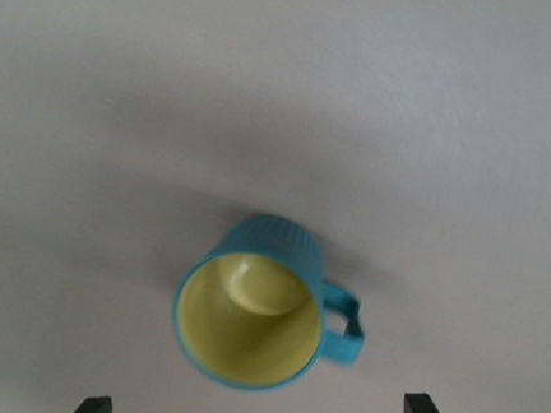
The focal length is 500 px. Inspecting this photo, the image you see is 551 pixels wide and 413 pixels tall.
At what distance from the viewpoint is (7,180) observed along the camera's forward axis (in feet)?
1.160

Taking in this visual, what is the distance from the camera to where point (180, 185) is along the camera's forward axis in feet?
1.117

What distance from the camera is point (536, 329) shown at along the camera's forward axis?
33.2cm

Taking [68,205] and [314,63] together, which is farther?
[68,205]

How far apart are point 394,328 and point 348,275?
0.051m

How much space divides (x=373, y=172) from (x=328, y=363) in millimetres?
143

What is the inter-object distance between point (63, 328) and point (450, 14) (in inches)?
13.64

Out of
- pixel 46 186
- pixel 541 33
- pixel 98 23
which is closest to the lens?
pixel 541 33

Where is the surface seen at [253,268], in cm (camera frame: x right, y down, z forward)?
(-1.5, 4.3, 34.3)

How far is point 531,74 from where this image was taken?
0.301 meters

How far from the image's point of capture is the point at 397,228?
1.081ft

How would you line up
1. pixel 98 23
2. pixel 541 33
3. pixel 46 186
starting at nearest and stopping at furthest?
pixel 541 33 < pixel 98 23 < pixel 46 186

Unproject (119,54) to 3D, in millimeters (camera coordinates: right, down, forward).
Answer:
(-102, -99, 327)

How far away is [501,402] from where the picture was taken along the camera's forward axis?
1.133 feet

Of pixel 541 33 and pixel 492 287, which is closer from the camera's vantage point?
pixel 541 33

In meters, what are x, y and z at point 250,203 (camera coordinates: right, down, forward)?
(-0.017, -0.002, 0.338)

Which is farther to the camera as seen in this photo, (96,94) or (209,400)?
(209,400)

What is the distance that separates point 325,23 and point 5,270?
288mm

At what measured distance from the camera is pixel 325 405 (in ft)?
1.186

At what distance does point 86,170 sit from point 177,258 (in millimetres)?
88

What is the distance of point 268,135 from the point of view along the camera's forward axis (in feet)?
1.073

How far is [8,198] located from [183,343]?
7.07 inches

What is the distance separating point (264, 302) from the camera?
0.346m
